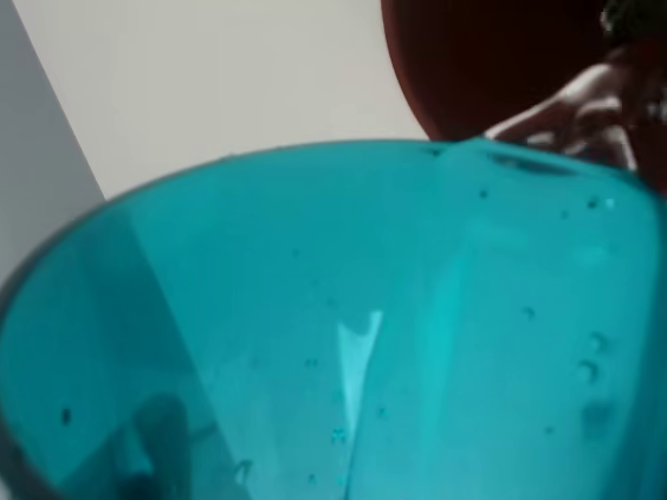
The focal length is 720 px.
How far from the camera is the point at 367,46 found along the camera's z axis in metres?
0.261

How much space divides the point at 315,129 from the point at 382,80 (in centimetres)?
4.4

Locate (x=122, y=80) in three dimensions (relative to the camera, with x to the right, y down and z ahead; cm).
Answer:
(-11.8, -9.4, 40.2)

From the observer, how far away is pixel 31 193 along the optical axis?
19.57 inches

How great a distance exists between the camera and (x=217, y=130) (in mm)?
348

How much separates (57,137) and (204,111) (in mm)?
214

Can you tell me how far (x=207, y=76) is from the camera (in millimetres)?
340

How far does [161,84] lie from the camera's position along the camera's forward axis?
0.373 meters

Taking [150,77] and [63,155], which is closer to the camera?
[150,77]

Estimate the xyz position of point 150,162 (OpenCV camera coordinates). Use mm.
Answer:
(-102, -49, 404)

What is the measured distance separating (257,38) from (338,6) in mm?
53

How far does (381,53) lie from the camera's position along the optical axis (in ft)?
0.842

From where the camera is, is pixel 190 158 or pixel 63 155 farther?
pixel 63 155

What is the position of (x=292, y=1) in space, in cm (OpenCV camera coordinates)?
(-1.6, -9.8, 28.3)

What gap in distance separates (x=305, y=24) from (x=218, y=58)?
0.065 m

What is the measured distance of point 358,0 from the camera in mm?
257

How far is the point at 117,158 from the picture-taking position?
1.416 feet

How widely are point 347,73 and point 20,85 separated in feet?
1.082

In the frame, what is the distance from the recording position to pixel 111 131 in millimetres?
429

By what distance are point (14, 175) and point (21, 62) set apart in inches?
3.36
